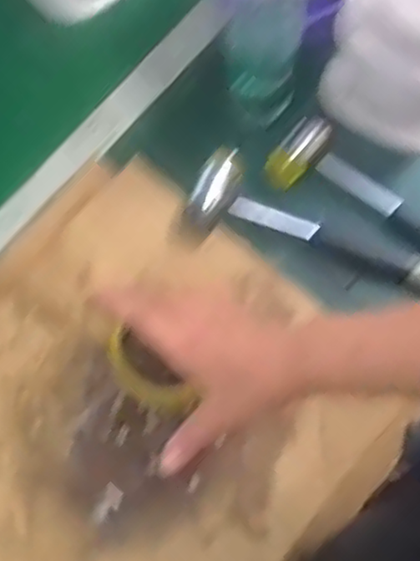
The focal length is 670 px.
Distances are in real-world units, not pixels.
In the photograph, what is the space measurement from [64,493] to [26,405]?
0.275 feet

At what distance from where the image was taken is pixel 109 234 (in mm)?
630

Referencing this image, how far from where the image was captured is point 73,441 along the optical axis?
562 mm

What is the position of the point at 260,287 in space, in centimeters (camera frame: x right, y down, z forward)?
(4.5, 0.7, 60.6)

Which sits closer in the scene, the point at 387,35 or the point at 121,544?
the point at 121,544

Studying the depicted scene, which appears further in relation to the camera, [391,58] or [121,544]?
[391,58]

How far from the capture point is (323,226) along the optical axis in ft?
2.040

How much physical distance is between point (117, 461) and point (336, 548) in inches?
8.93

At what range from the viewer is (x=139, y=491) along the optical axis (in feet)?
1.798

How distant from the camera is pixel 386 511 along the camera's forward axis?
15.32 inches

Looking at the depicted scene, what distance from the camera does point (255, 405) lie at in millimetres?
448

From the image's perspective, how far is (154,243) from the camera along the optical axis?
623mm

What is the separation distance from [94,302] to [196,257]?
0.336ft

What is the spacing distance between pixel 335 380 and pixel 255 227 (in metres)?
0.216

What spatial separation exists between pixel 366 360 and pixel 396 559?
121 millimetres

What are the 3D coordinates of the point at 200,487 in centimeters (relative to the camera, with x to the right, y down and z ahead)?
(-0.8, 17.4, 55.0)

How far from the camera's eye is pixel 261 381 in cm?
45.1

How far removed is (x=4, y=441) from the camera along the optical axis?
0.560 m

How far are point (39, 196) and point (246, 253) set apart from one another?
20.7 centimetres

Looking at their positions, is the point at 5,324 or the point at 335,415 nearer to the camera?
the point at 335,415

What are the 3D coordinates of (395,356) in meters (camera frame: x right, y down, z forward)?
(0.117, 0.049, 0.427)
